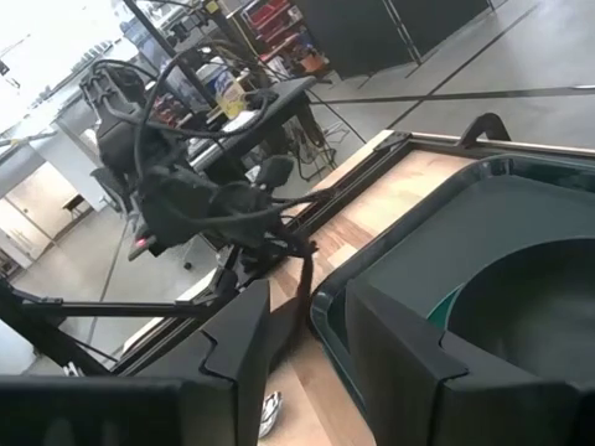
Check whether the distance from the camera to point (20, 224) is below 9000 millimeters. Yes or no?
Yes
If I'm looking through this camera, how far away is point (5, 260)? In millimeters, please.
3882
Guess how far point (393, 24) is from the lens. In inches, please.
154.6
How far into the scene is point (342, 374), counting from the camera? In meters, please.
0.431
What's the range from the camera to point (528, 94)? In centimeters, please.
255.9
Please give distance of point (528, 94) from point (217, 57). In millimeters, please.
2052
